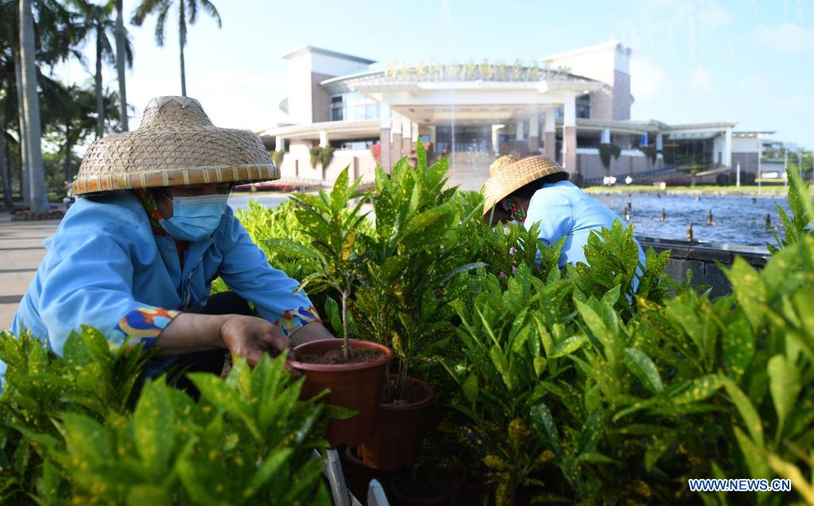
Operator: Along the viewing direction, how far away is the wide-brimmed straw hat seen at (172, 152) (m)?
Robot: 1.467 m.
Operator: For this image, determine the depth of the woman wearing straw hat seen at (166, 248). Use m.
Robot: 1.597 m.
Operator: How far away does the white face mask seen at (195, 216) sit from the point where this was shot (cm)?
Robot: 154.4 cm.
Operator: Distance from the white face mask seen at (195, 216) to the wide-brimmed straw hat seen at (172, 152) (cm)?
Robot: 15.0 cm.
